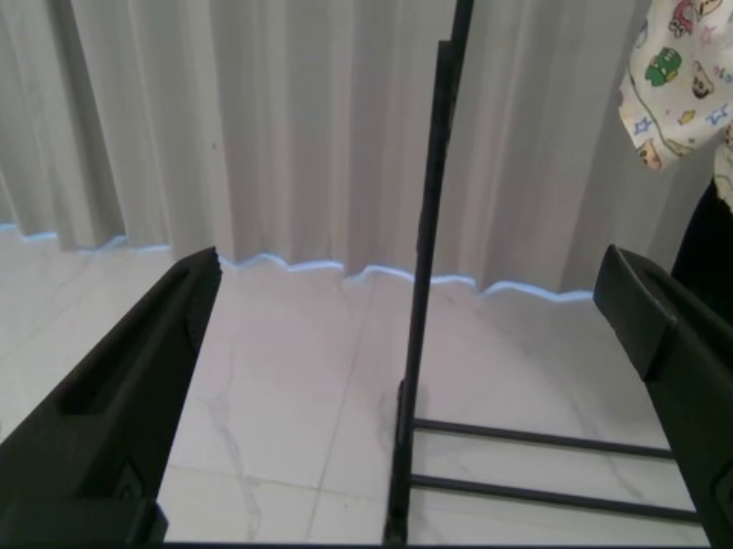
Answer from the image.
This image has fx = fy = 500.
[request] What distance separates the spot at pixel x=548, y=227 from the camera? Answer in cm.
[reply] 130.1 cm
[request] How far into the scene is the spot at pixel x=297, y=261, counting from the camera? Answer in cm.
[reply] 141.9 cm
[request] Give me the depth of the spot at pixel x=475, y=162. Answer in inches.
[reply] 49.3 in
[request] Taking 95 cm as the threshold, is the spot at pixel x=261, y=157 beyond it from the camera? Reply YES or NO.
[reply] YES
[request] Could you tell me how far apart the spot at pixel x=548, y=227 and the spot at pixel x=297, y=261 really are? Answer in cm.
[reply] 69.0 cm
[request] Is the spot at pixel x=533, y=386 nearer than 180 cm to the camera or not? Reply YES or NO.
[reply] YES
